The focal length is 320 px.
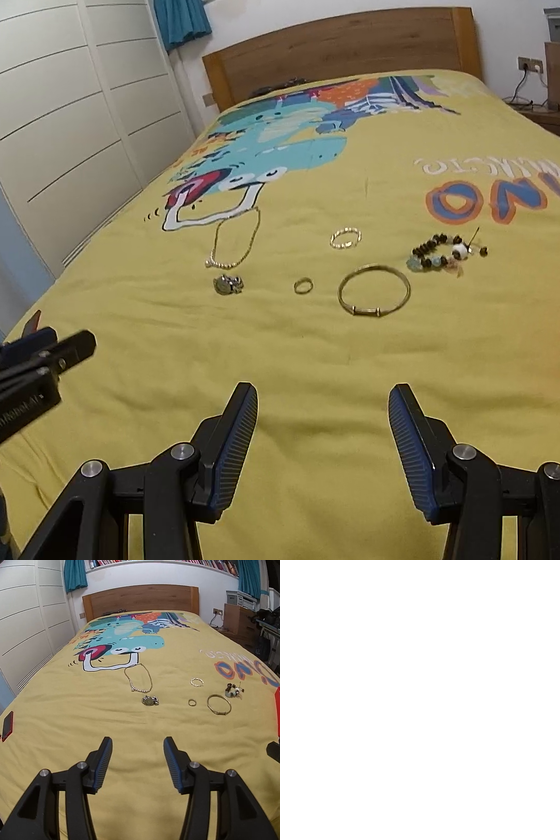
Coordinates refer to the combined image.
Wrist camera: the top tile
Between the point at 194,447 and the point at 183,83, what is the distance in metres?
2.278

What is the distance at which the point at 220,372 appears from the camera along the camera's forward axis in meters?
0.280

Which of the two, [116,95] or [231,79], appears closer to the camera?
[116,95]

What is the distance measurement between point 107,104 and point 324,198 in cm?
144.5

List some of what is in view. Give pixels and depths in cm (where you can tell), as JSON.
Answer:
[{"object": "gold bangle", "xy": [375, 286]}, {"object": "thin gold hoop", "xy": [345, 238]}, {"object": "small gold ring", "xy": [303, 284]}, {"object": "beaded bracelet", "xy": [444, 252]}, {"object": "bed", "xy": [367, 447], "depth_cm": 18.3}]

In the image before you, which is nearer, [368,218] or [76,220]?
[368,218]

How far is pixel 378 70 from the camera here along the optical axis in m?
1.392

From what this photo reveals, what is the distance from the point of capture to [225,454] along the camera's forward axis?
0.247 ft

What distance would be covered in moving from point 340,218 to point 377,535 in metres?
0.362

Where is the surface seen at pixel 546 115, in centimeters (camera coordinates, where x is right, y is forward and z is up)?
(122.9, 97.5, 85.3)

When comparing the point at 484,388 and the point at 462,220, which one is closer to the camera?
the point at 484,388

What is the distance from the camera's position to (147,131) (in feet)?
5.095

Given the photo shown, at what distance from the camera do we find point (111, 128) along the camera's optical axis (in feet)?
4.255

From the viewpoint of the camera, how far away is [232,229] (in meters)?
0.494

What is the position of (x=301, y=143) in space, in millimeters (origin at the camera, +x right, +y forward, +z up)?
(47, 805, 370)

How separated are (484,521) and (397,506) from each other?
134 millimetres

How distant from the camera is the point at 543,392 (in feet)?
0.519

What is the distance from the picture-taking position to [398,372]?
0.219m
